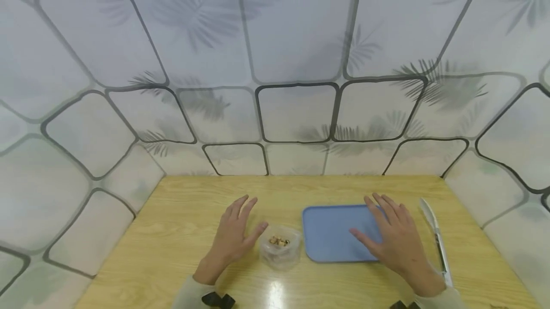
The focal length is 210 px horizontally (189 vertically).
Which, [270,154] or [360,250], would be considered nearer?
[360,250]

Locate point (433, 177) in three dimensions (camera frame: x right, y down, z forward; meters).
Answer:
(0.524, 0.086, 0.680)

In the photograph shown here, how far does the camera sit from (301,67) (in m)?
0.434

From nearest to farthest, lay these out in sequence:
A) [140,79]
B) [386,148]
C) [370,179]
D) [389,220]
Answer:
1. [389,220]
2. [140,79]
3. [386,148]
4. [370,179]

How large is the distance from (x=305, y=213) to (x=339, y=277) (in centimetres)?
18.9

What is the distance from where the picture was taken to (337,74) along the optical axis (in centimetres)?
43.9

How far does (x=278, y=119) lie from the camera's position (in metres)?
0.532

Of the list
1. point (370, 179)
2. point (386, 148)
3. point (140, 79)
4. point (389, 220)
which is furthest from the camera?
point (370, 179)

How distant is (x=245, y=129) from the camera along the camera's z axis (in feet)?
1.852

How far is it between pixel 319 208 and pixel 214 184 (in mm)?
369

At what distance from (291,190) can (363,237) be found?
10.95 inches

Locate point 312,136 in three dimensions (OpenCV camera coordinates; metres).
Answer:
(0.106, -0.053, 0.574)

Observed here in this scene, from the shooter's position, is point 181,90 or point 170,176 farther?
point 170,176

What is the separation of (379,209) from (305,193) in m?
0.248

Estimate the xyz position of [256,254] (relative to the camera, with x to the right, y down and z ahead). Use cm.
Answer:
(-4.4, 28.0, 51.7)

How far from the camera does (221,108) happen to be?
52.1cm

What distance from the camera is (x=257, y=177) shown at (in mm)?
735

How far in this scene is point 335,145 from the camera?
0.596 meters

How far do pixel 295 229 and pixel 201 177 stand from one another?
15.79 inches

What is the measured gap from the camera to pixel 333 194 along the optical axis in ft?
2.118

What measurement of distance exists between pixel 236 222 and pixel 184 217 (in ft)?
0.739

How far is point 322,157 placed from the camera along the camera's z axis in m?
0.636

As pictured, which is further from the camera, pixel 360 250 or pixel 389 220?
pixel 360 250
